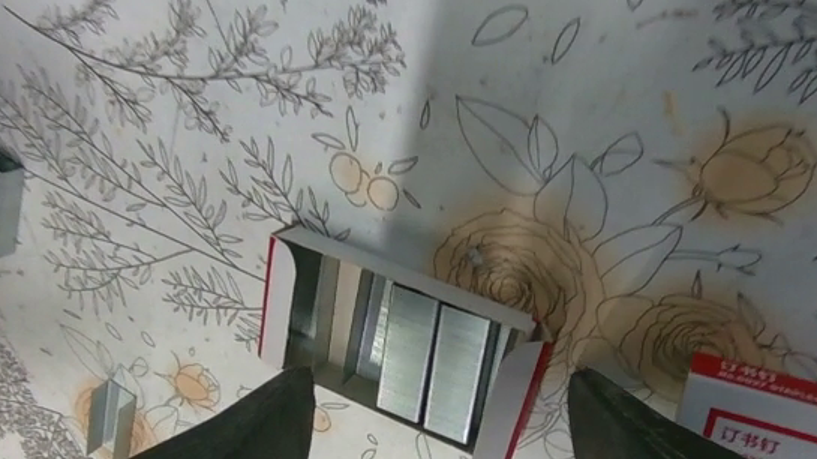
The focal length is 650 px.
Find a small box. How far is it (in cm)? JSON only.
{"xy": [426, 353], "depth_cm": 15.5}
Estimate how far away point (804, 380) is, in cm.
12.8
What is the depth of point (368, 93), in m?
0.143
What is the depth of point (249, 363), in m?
0.194
